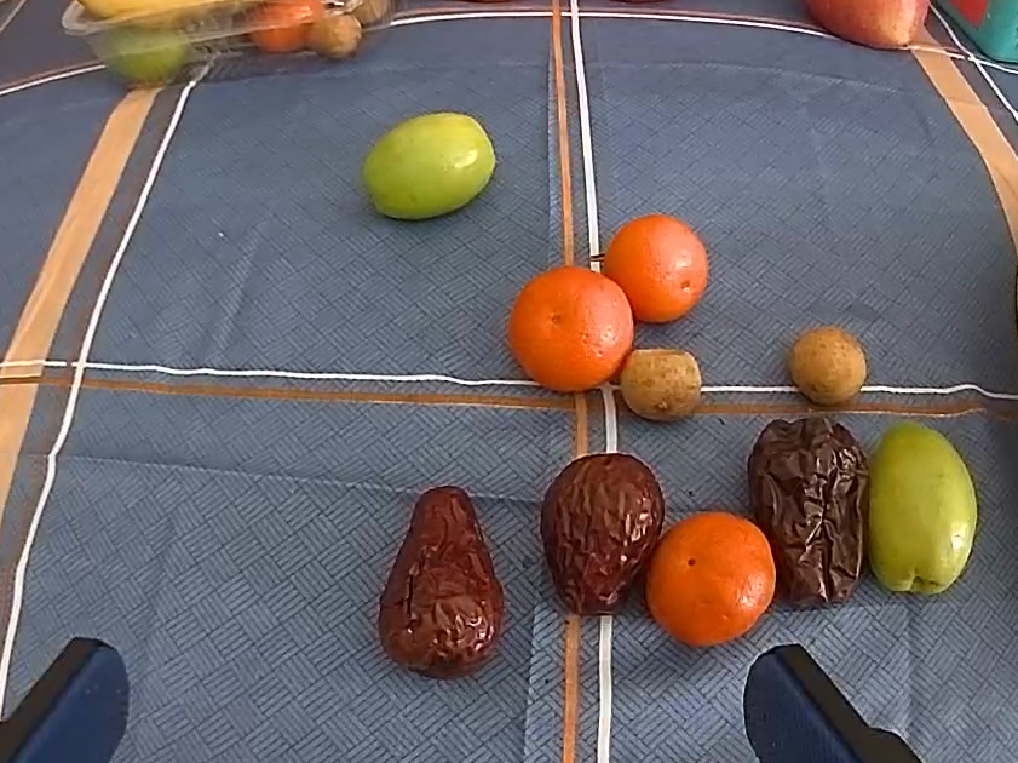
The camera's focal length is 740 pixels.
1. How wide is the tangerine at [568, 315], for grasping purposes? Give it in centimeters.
3.8 cm
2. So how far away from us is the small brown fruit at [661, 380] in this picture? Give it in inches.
8.7 in
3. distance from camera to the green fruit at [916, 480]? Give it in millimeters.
182 mm
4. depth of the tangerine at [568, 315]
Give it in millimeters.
222 mm
